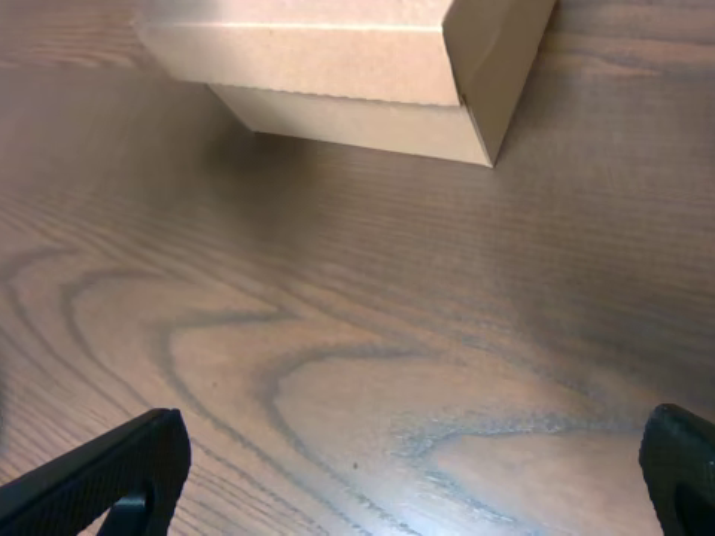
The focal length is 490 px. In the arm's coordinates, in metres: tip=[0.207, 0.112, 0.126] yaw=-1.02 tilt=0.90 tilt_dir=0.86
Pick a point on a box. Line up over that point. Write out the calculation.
Box: pixel (392, 75)
Where the gripper would land: (522, 464)
Offset right in the picture ≈ -0.030 m
Offset up in the picture ≈ 0.158 m
Picture right, in the arm's axes = (cos(yaw), sin(yaw)) = (cos(-1.02), sin(-1.02)) = (0.523, -0.852)
Picture up, in the arm's axes = (-sin(yaw), cos(yaw)) = (0.852, 0.523)
Move = offset right * picture right + offset up * picture up = -0.030 * (0.523, -0.852) + 0.158 * (0.852, 0.523) = (0.119, 0.108) m
Target = tip + move = (0.207, 0.112) + (0.119, 0.108) = (0.326, 0.220) m
Distance to move = sqrt(0.119^2 + 0.108^2) = 0.161 m
Lined up before the move (within 0.02 m)? 0.161 >= 0.02, so no
